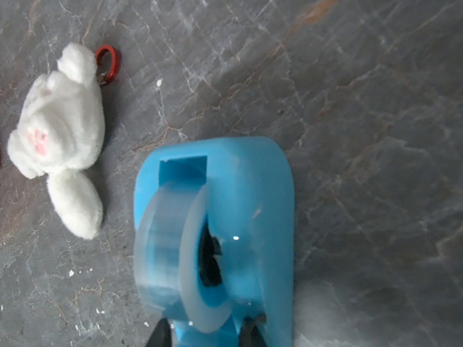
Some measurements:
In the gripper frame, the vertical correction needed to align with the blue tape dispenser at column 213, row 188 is 4.7cm up.
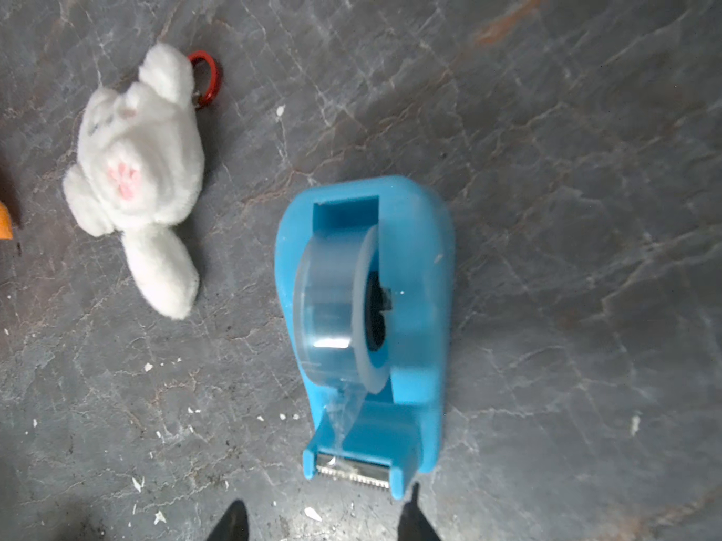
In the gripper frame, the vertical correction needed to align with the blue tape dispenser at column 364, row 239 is 6.0cm up.
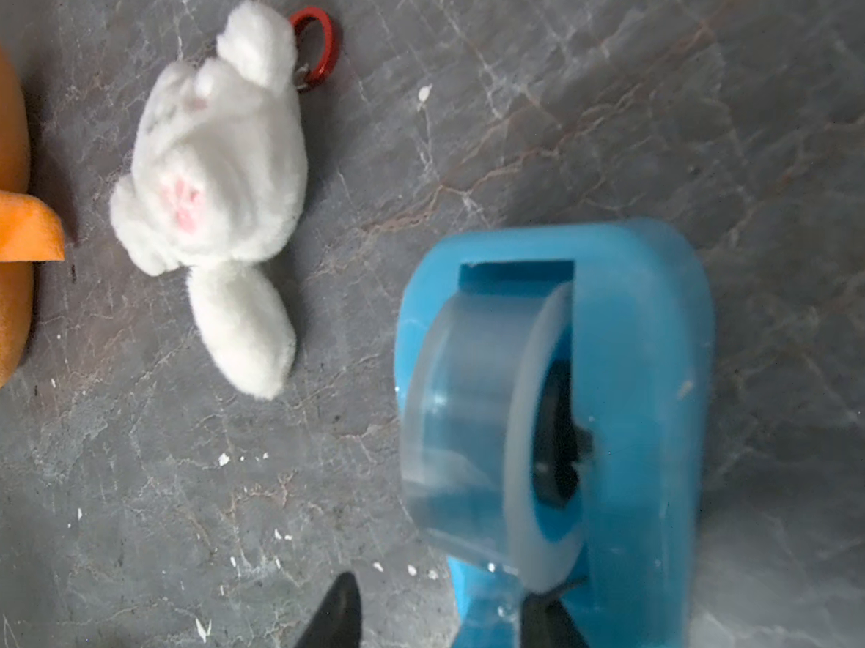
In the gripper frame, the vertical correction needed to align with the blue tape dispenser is 5.0cm up.
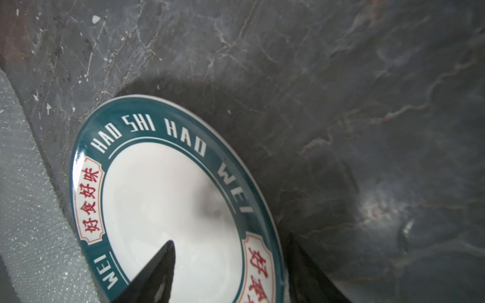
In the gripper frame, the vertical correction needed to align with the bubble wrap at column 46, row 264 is 15.9cm down.
